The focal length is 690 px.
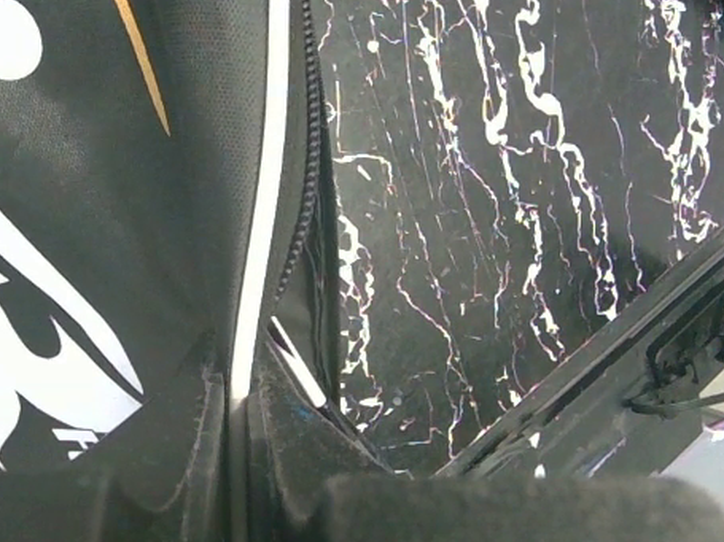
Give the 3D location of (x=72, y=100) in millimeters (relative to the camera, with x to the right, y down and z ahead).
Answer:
(-113, -67, 255)

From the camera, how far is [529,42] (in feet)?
1.408

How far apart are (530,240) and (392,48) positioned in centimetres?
16.2

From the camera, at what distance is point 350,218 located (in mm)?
371

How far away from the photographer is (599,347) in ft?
1.737

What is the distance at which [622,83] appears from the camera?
0.489 meters

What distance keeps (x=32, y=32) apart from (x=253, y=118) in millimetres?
185

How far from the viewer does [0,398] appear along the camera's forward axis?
0.268 meters

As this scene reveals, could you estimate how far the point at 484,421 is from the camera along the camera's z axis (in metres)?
0.466

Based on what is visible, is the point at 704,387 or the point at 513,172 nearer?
the point at 513,172

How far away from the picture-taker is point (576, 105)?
0.465 meters

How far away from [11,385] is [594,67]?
0.395m

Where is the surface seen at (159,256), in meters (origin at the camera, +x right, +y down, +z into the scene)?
(-0.087, -0.006, 0.287)

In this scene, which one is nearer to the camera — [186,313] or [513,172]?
[186,313]

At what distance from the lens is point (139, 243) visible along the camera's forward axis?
281 mm

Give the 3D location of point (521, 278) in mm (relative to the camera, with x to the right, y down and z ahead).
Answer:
(99, 5, 462)

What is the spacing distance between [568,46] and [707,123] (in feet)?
0.556

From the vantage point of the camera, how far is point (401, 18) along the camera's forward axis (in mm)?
368

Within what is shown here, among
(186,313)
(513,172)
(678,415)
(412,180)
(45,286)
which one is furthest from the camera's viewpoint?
(678,415)

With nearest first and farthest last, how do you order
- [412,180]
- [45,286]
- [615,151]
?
1. [45,286]
2. [412,180]
3. [615,151]

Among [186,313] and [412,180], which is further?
[412,180]

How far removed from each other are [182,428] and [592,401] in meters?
0.495

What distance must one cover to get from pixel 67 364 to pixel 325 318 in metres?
0.141
